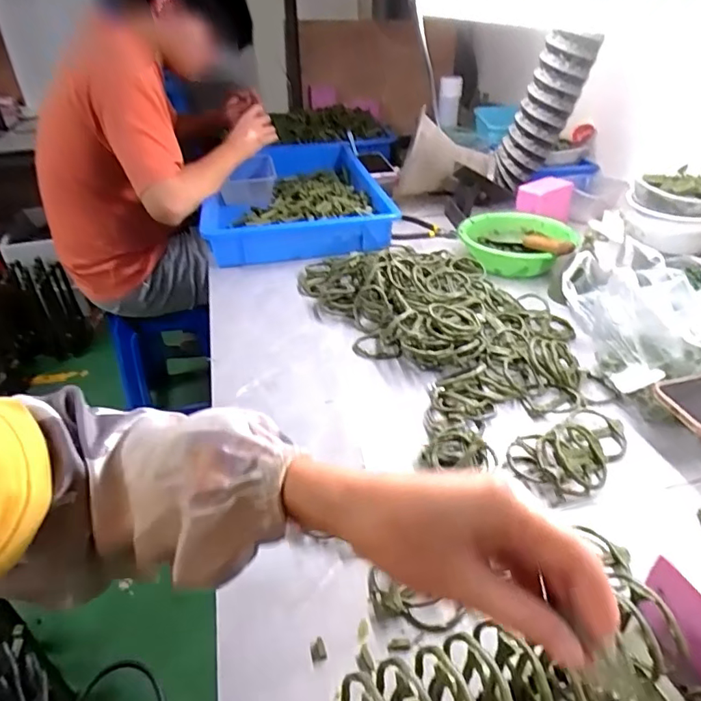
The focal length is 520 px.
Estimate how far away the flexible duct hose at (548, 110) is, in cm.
106.4
